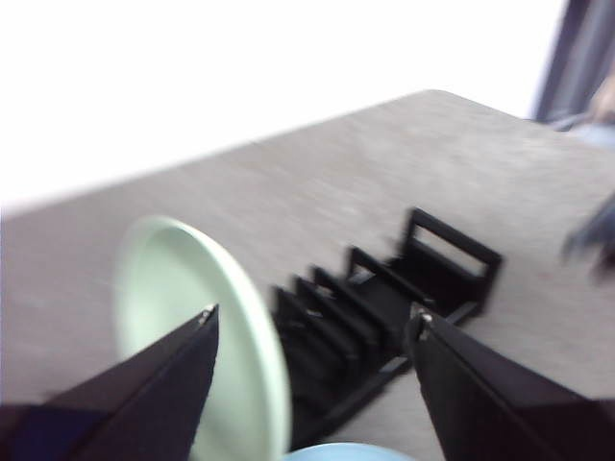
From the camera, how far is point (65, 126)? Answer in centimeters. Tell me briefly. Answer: Point (65, 126) is at a depth of 61.4 cm.
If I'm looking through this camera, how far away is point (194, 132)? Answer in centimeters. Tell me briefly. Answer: The distance between the lens and point (194, 132) is 74.7 cm.
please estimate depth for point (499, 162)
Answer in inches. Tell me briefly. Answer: Point (499, 162) sits 31.1 in from the camera.
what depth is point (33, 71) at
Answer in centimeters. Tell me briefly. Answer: The distance from the camera to point (33, 71) is 55.9 cm.
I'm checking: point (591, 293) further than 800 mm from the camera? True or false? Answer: false
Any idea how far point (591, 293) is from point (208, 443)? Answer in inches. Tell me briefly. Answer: The distance from point (591, 293) to point (208, 443) is 18.3 in.
